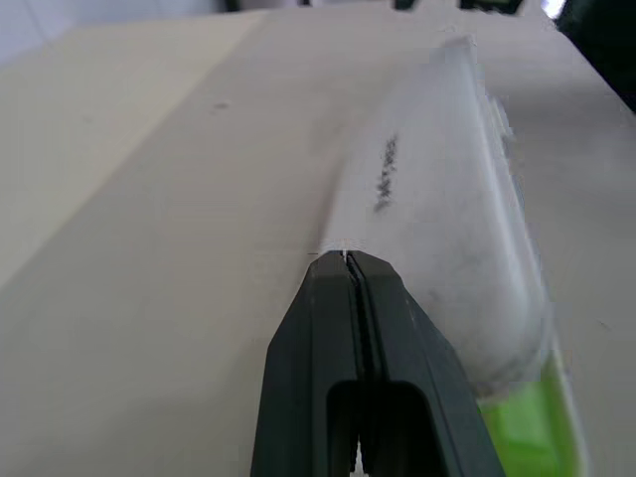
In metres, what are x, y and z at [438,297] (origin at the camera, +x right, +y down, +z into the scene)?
(0.027, 0.013, 0.087)

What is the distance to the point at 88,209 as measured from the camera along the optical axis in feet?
0.985

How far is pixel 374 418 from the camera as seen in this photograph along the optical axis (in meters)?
0.063

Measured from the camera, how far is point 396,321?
6.6cm

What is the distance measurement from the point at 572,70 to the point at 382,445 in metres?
0.462

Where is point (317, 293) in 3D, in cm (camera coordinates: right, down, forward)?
(0.0, 1.0, 7.2)

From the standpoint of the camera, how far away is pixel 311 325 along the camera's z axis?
6.5 centimetres

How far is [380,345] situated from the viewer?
62 mm

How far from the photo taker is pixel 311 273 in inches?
3.13

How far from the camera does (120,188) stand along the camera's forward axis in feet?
1.040

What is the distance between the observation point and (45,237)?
0.280 meters

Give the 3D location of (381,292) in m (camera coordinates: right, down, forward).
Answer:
(0.012, 0.010, 0.071)

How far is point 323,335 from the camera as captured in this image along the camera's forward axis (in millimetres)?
63
